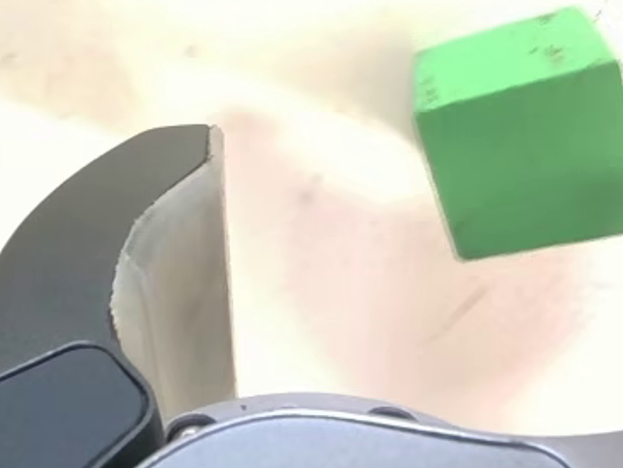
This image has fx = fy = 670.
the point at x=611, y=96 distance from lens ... 5 in
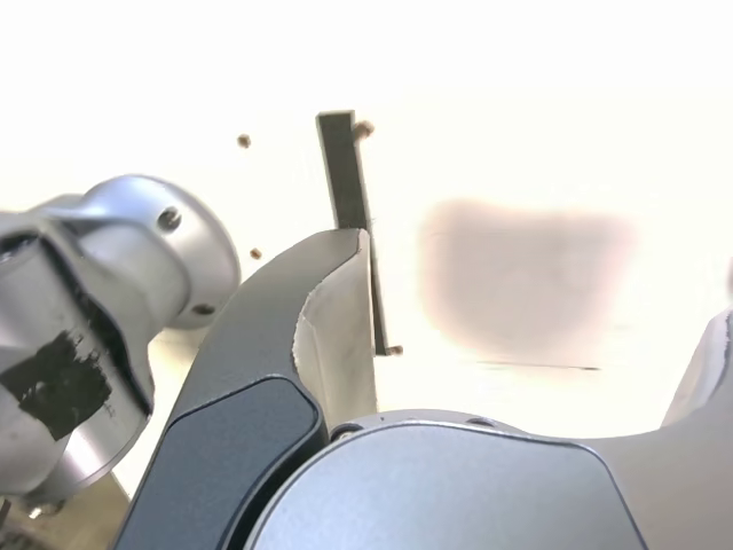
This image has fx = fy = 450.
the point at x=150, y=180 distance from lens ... 10 in
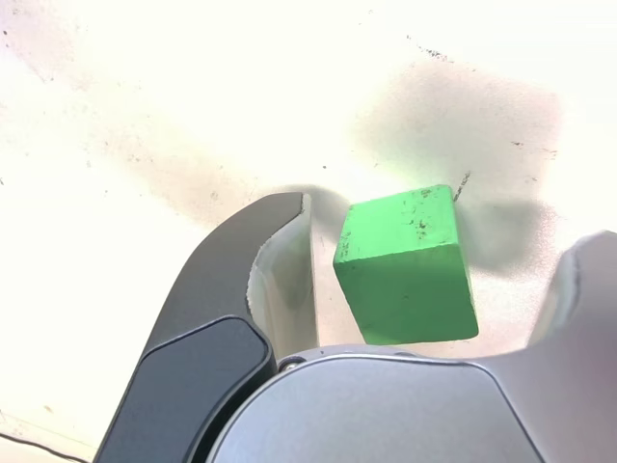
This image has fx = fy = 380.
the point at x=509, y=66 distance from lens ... 5 in
